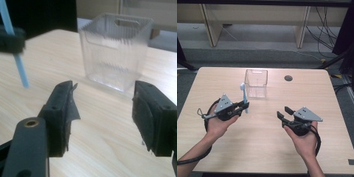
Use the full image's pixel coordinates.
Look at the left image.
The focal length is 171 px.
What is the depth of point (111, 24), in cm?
36.3
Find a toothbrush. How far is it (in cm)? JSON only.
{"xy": [21, 71], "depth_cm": 21.0}
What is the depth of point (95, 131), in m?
0.252
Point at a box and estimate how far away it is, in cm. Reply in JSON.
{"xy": [116, 48], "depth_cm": 28.4}
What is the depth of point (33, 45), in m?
0.539
